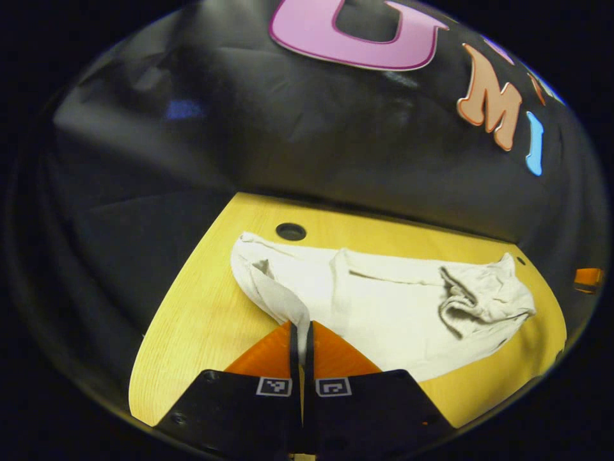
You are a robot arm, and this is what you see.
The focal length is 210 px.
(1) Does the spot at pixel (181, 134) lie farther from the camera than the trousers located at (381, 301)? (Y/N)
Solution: Y
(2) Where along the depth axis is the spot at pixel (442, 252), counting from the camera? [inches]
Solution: 15.3
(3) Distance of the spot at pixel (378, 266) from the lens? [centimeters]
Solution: 28.5
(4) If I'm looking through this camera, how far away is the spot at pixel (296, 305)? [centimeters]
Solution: 14.7
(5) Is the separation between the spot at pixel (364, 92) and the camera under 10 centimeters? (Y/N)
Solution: N
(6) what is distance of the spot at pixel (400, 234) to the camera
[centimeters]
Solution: 42.6
